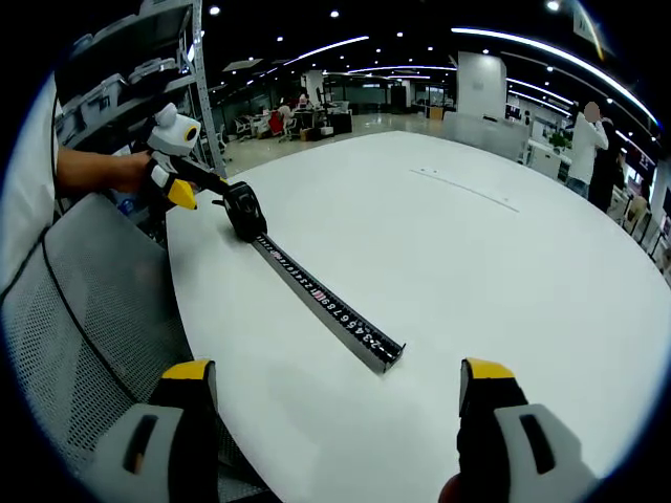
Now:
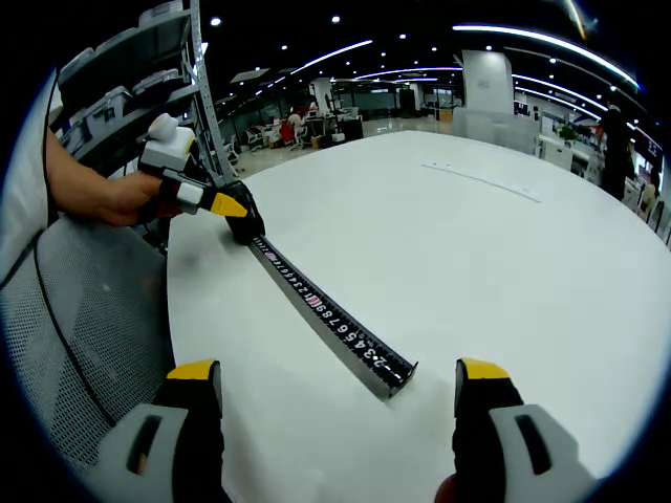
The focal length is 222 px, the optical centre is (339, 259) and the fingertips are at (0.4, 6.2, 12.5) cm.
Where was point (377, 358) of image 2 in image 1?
[374, 341]
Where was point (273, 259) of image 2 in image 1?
[278, 257]
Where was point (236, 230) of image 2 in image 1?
[240, 228]
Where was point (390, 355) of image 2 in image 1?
[383, 339]
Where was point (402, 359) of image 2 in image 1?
[393, 342]
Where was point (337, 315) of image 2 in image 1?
[339, 307]
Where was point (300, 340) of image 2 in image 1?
[308, 328]
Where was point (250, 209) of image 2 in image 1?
[254, 209]
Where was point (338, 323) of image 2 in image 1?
[340, 313]
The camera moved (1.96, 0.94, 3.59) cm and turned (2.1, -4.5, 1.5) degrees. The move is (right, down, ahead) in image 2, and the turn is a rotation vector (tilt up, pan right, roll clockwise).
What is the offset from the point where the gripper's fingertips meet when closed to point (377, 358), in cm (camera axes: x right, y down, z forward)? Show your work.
Same point in image 1: (374, 341)
Lens distortion: small
Without the rotation = (374, 341) rotated by (-2.1, 4.5, -1.5) degrees = (395, 351)
Shift in x = 395 - 377 = 18 px
Pixels from centre = 395 - 339 = 56 px
Depth = (focal length × move right - pixels from centre × move ahead) / shift = (222 × 1.96 - 56 × 3.59) / 18 = (435.12 - 201.04) / 18 = 234.08 / 18 = 13.0 cm
Right of the camera ≈ 2.5 cm
Down from the camera ≈ 6.4 cm
Offset = (right, down, depth) - fingertips = (2.5, 6.4, 13.0) - (0.4, 6.2, 12.5) = (2.1, 0.2, 0.5) cm
Between the fingers? maybe
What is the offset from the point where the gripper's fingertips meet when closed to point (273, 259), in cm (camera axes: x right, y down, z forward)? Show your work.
Same point in image 1: (278, 257)
Lens distortion: small
Without the rotation = (278, 257) rotated by (-2.1, 4.5, -1.5) degrees = (296, 266)
Shift in x = 296 - 273 = 23 px
Pixels from centre = 296 - 339 = -43 px
Depth = (focal length × move right - pixels from centre × move ahead) / shift = (222 × 1.96 - (-43) × 3.59) / 23 = (435.12 - (-154.37)) / 23 = 589.49 / 23 = 25.6 cm
Right of the camera ≈ -7.8 cm
Down from the camera ≈ 0.0 cm
Offset = (right, down, depth) - fingertips = (-7.8, 0.0, 25.6) - (0.4, 6.2, 12.5) = (-8.2, -6.2, 13.1) cm
Between the fingers? no
